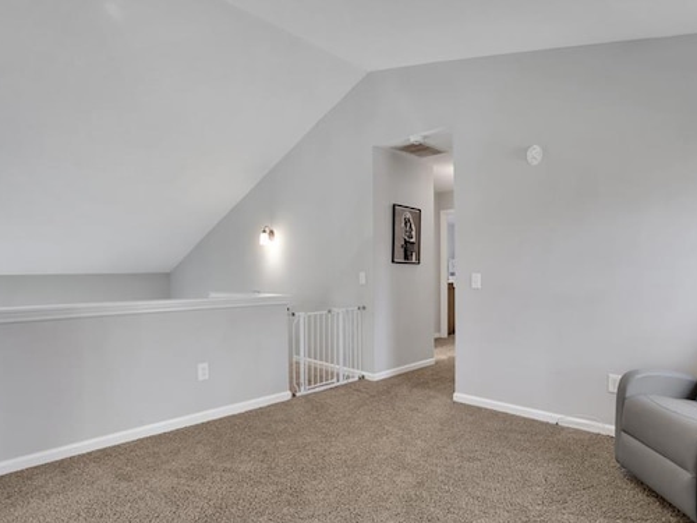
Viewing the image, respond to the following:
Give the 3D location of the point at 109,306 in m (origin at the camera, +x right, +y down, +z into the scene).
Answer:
(-1.51, 0.29, 3.06)

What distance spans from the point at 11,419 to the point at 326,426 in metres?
1.84

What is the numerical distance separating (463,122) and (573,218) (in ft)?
4.12

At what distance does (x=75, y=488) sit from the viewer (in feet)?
8.08

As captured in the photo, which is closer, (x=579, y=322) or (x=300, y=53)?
(x=579, y=322)

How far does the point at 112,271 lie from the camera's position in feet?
21.3

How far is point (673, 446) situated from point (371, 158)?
3.47 m

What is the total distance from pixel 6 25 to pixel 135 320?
6.43 feet

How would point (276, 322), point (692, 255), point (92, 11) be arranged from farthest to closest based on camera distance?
1. point (276, 322)
2. point (92, 11)
3. point (692, 255)

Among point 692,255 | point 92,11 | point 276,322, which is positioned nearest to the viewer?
point 692,255

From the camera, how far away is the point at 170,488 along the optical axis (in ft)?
7.95

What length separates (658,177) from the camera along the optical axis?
9.20 ft

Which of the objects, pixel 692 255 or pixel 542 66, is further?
pixel 542 66

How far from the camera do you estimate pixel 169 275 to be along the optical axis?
23.7 feet

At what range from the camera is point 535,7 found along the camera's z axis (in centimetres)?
270

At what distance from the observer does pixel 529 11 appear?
9.08 ft

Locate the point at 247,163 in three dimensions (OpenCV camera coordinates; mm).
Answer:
(-1146, -1116, 5462)

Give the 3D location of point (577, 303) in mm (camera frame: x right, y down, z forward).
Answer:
(1607, 293, 3131)

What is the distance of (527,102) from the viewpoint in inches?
135

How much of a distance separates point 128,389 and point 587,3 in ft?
12.0

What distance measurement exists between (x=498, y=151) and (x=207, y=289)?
458 cm

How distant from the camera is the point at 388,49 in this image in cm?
377

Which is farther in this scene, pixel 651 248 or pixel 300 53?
pixel 300 53
